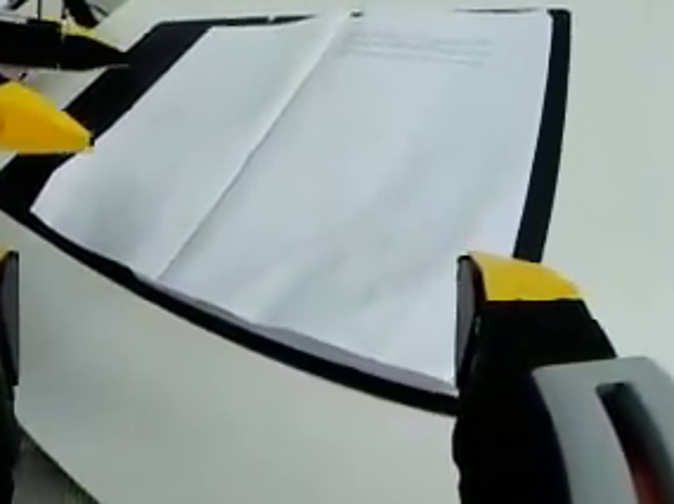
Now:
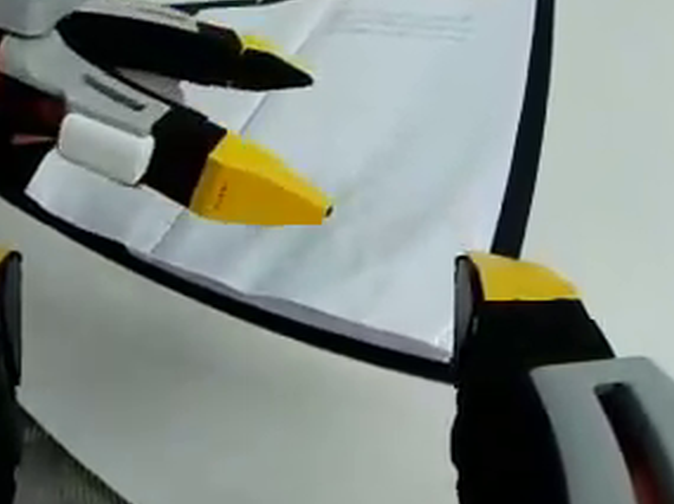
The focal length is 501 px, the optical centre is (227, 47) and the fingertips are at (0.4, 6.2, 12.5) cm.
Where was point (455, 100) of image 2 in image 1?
[470, 126]
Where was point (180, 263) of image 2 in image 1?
[187, 290]
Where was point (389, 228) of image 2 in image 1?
[402, 258]
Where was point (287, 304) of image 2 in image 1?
[297, 335]
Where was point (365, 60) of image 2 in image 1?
[379, 84]
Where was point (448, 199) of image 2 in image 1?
[462, 228]
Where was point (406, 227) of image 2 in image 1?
[420, 257]
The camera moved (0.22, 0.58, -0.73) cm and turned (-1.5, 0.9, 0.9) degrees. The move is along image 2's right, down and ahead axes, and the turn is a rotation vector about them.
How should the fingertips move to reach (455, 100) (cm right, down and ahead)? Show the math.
In image 1: (470, 126)
Lens distortion: too large to triangulate
Estimated depth ≈ 29.3 cm
Right of the camera ≈ 14.4 cm
Down from the camera ≈ 3.4 cm
Offset = (right, down, depth) - fingertips = (14.4, 3.4, 29.3) - (0.4, 6.2, 12.5) = (14.0, -2.8, 16.8) cm
Between the fingers? no
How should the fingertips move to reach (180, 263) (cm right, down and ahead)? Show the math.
In image 1: (187, 290)
Lens distortion: too large to triangulate
Estimated depth ≈ 27.1 cm
Right of the camera ≈ -2.7 cm
Down from the camera ≈ 12.6 cm
Offset = (right, down, depth) - fingertips = (-2.7, 12.6, 27.1) - (0.4, 6.2, 12.5) = (-3.1, 6.4, 14.6) cm
Between the fingers? no
